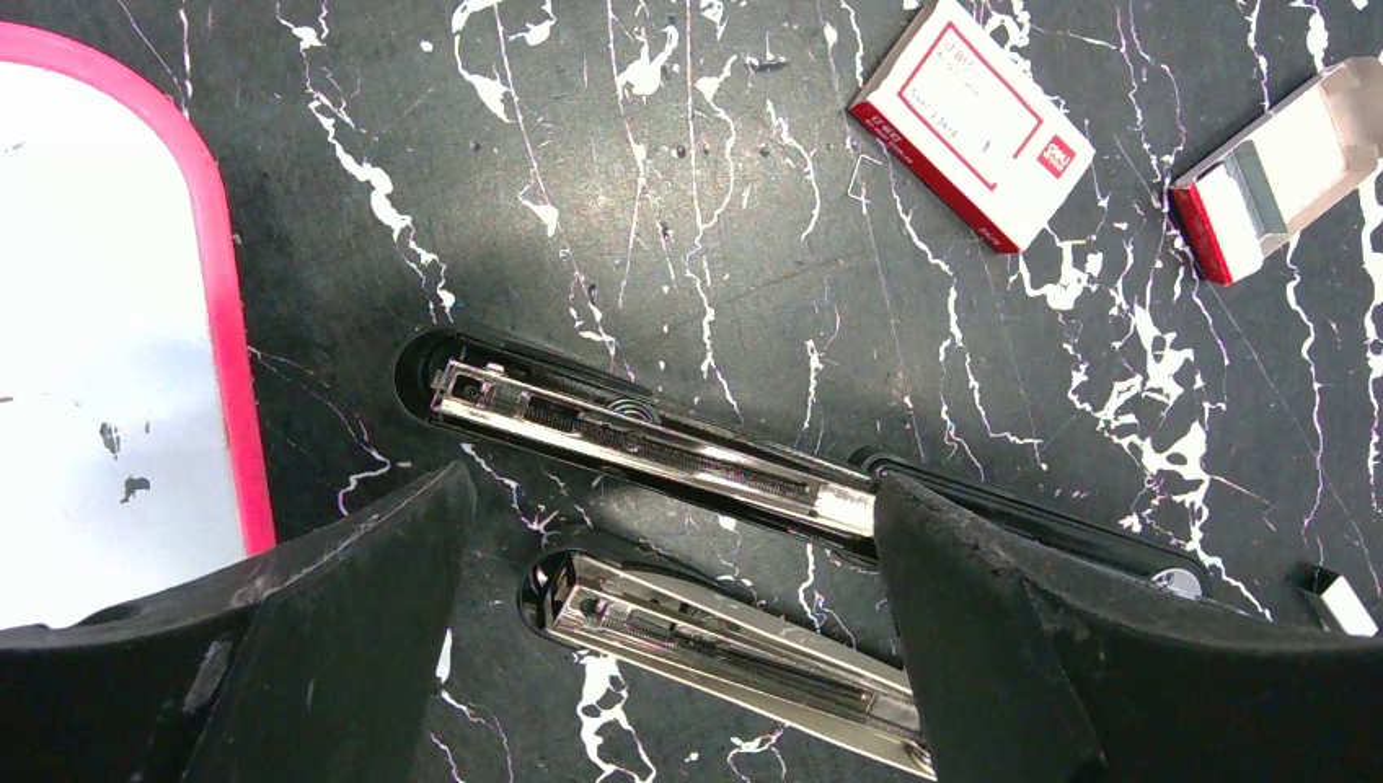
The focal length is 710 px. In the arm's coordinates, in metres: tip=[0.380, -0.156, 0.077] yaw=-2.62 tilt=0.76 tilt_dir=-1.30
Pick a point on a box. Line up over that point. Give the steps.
Box: at (953, 105)
Spot straight below the gripper: (639, 447)
Gap right in the image ~ 0.094 m
Gap up in the image ~ 0.094 m
Image right, in the arm's axes = (cos(yaw), sin(yaw)) = (cos(-2.62), sin(-2.62)) = (-0.867, -0.498)
Image up, in the arm's axes = (-sin(yaw), cos(yaw)) = (0.498, -0.867)
Move = gap right * image right + gap up * image up = 0.094 * (-0.867, -0.498) + 0.094 * (0.498, -0.867) = (-0.035, -0.128) m
Target = tip + move = (0.380, -0.156) + (-0.035, -0.128) = (0.345, -0.284) m
Distance to move = sqrt((-0.035)**2 + (-0.128)**2) = 0.133 m
Lined up already (within 0.02 m)? 0.133 >= 0.02, so no
